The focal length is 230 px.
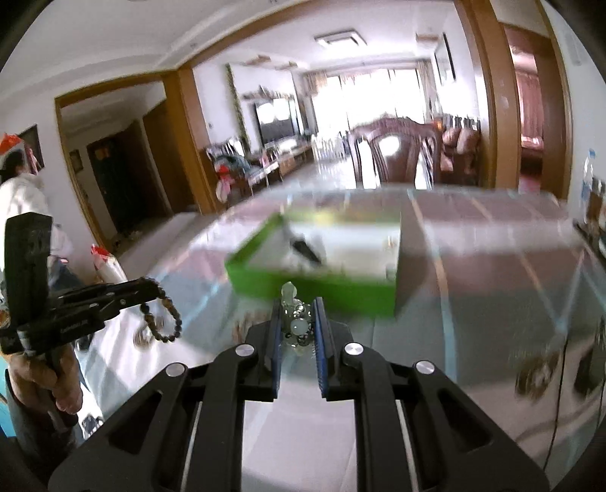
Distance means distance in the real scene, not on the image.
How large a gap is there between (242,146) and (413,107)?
4.14m

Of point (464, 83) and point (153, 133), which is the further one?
point (153, 133)

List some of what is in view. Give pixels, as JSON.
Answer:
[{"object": "pale glass-bead bracelet", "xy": [297, 326]}, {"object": "black cable", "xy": [561, 378]}, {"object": "open green box", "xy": [314, 293]}]

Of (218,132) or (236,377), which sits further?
(218,132)

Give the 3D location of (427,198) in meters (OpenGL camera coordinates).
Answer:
(0.369, 0.139, -0.595)

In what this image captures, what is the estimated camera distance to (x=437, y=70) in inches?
122.36

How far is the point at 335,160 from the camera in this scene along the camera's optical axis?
476.0cm

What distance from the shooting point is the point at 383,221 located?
43.5 cm

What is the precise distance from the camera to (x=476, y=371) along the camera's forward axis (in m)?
0.19

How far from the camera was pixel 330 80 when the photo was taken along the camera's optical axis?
4774 mm

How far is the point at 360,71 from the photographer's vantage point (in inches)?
173.06

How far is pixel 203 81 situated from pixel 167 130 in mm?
980

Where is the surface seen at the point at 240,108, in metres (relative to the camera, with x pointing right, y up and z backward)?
(-1.043, 2.447, -3.516)

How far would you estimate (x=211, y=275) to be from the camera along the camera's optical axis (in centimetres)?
48.3

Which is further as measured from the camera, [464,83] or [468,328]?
[464,83]

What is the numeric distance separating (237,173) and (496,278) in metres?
3.18

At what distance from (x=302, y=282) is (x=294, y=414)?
0.584 ft

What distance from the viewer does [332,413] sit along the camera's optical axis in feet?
0.67
